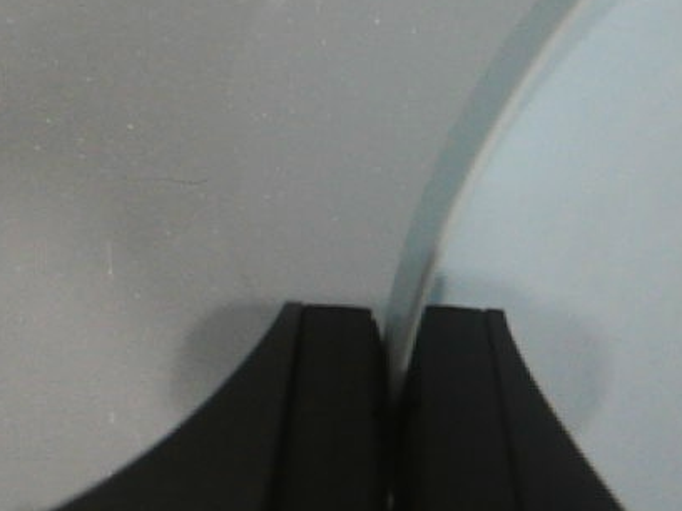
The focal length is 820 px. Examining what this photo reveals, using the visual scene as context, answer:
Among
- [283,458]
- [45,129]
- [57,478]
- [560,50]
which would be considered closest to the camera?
[283,458]

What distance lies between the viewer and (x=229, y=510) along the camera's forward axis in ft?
0.247

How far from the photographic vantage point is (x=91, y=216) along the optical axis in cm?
17.6

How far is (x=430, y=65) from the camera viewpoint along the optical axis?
0.184 meters

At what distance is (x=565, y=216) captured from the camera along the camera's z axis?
14.0 cm

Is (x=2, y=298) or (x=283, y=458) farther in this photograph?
(x=2, y=298)

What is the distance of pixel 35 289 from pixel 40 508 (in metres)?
0.051

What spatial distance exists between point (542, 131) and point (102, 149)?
0.300 feet

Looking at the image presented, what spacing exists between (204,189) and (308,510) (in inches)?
4.38

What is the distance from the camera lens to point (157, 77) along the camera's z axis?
0.170m

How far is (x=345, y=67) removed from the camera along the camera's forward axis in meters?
0.180

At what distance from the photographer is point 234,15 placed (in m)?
0.171

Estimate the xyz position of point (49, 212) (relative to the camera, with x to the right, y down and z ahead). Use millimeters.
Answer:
(-60, -9, 174)

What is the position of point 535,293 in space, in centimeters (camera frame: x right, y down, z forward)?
(3.4, 0.7, 14.4)

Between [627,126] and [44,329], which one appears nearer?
[627,126]

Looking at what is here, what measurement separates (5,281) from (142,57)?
5.4 centimetres

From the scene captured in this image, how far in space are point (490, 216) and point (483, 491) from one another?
0.064 meters

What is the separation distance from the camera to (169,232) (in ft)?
0.594

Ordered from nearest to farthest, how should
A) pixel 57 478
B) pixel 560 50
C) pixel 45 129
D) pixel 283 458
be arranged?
1. pixel 283 458
2. pixel 560 50
3. pixel 45 129
4. pixel 57 478

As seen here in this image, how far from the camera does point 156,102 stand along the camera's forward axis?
172 mm

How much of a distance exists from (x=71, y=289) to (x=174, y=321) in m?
0.023

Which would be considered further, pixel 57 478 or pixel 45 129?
pixel 57 478

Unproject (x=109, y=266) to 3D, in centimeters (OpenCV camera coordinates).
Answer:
(-4.9, 0.2, 18.0)
